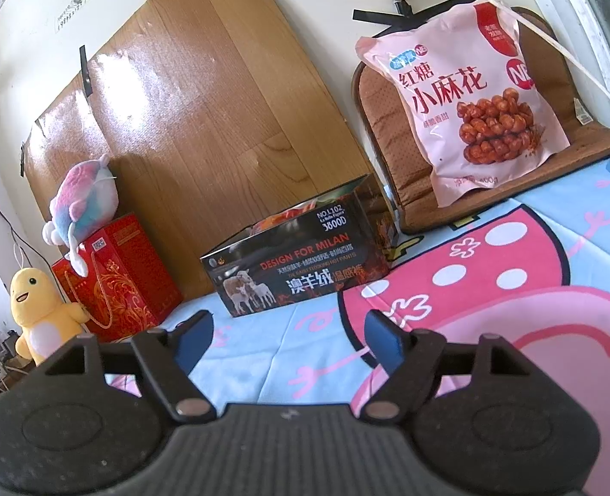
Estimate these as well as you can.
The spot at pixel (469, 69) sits 29.5 centimeters from the camera.
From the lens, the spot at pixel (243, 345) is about 29.7 centimeters away.
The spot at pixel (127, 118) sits 49.4 centimeters from the camera.
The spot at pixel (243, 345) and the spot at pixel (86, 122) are 57.0 centimeters apart.
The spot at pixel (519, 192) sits 28.8 centimeters from the camera.
